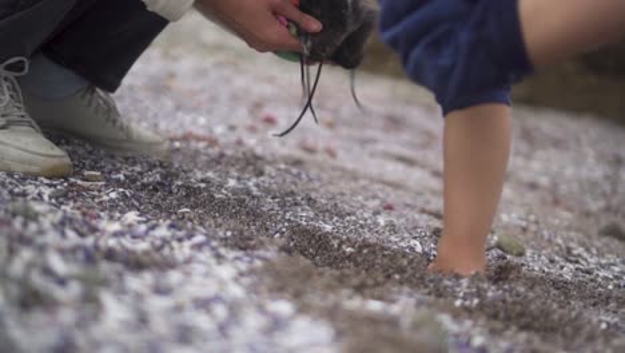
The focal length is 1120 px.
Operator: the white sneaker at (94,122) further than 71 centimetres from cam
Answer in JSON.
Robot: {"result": true}
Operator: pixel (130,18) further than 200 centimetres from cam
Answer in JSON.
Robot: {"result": false}
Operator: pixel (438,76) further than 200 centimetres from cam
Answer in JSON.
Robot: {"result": false}
